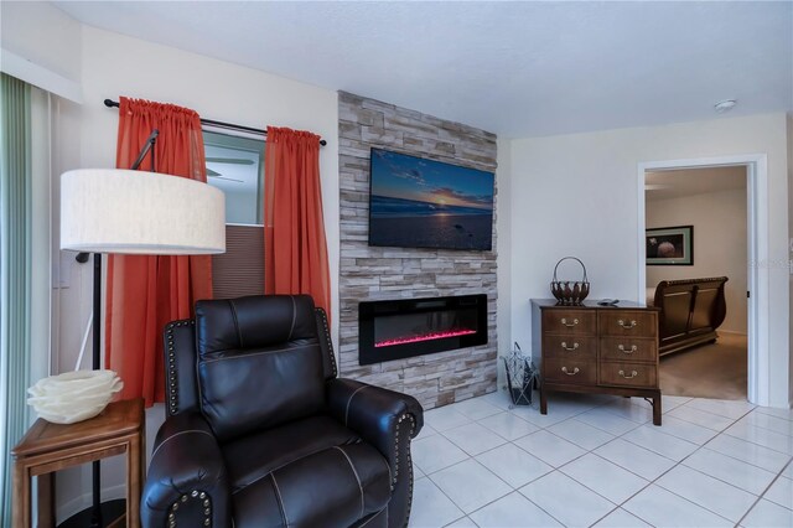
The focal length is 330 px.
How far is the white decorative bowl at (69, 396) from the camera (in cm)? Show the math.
Opposite edges: (27, 404), (123, 383)
Real size ~ 35.1 cm
Apparent size = sqrt((123 - 27)**2 + (404 - 383)**2) = 98 px
Distance = focal length * real size / apparent size = 330 * 35.1 / 98 = 118.2 cm
